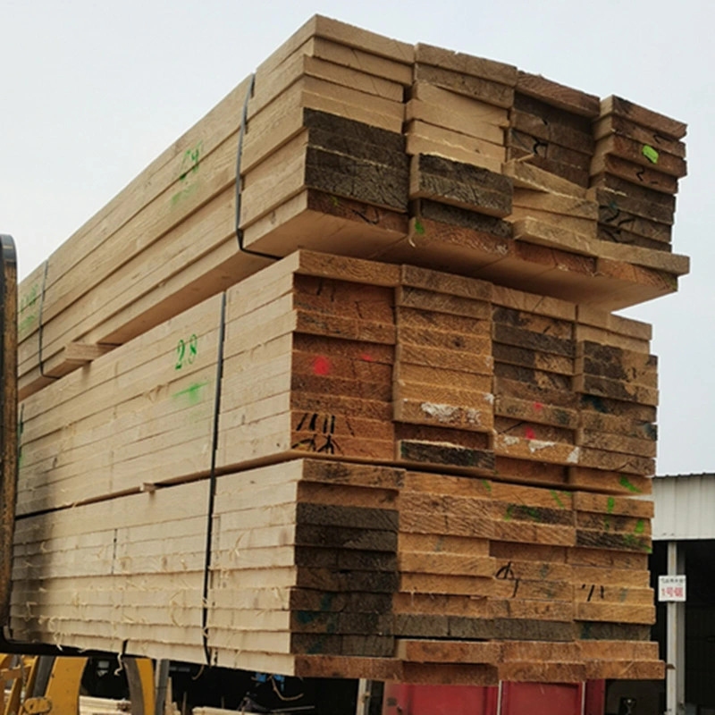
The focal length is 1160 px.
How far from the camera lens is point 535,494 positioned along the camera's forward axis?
17.7 ft

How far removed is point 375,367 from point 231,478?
83 centimetres

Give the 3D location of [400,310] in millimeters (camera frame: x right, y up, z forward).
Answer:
(190, 206, 5074)

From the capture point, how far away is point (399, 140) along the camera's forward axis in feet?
16.7

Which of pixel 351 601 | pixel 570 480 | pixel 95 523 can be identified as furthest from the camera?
pixel 95 523

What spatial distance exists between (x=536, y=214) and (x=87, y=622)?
3.42 metres

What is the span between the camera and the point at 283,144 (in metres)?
5.05

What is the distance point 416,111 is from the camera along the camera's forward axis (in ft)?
16.9

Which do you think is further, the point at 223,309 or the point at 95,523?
the point at 95,523

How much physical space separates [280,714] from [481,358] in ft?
41.6

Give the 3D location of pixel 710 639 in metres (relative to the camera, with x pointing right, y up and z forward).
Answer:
(8.78, -7.02, 28.77)

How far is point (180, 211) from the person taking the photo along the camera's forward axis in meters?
6.02

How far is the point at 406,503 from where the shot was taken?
16.0 ft

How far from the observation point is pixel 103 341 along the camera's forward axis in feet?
23.2

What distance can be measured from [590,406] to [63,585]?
3485 millimetres

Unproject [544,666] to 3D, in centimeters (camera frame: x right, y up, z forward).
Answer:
(83, -138, 514)

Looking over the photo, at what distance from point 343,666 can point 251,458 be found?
3.15 feet

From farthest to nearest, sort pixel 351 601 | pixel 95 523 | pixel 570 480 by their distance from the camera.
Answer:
pixel 95 523 → pixel 570 480 → pixel 351 601

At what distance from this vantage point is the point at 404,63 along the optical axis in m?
5.20

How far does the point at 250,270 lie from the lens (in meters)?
5.58

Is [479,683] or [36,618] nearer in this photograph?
[479,683]

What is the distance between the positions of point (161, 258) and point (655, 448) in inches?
109

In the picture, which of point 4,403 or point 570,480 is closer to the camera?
point 570,480
